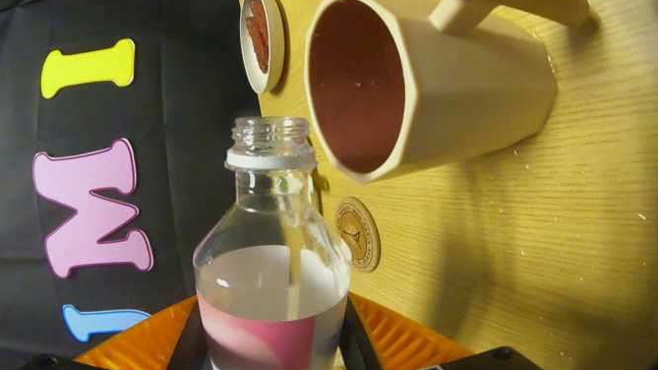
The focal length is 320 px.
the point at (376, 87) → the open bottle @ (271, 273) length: 0.116 m
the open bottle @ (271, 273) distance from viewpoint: 0.102 m
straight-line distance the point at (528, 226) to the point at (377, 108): 0.144 m
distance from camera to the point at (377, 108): 0.160 m
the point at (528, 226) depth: 0.194 m
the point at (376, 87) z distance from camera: 0.159 m
